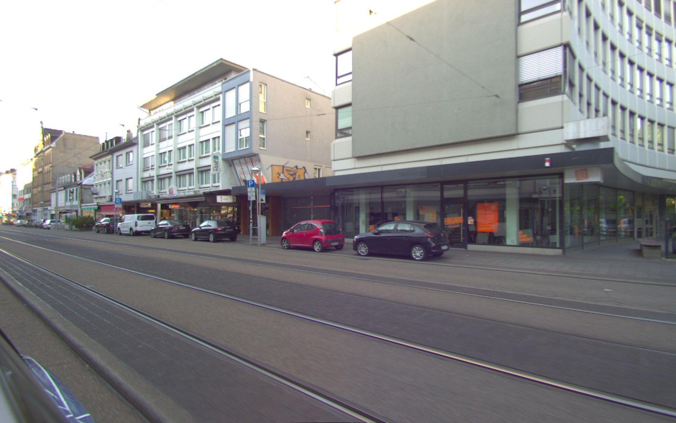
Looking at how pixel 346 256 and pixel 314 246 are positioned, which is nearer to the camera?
pixel 346 256

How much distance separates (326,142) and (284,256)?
65.6ft

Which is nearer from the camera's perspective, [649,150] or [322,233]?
[322,233]

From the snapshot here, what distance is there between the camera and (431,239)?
12.7 metres

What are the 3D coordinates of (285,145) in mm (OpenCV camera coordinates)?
(-3966, -5212, 29203)

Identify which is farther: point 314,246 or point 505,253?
point 314,246

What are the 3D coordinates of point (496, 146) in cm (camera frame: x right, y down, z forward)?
(709, -268, 1522)

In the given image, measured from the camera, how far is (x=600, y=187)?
18509 millimetres

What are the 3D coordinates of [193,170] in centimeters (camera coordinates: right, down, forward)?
(-1323, -371, 3328)

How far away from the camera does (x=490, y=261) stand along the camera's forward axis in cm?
1237

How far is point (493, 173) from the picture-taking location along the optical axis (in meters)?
14.2

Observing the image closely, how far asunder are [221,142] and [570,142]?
24.9m

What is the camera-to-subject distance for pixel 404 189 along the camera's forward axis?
72.5 ft

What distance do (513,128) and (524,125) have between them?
1.53 ft

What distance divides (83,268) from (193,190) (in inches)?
968

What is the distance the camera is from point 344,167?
68.6 feet

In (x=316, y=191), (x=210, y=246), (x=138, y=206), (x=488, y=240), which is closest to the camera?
(x=488, y=240)

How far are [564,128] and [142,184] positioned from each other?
140 ft

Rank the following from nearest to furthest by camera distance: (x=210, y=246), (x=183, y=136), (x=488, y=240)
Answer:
(x=488, y=240)
(x=210, y=246)
(x=183, y=136)

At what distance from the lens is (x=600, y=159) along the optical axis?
445 inches

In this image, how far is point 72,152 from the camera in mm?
76322

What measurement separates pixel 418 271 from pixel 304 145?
22.4 metres

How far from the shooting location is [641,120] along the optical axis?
78.2ft
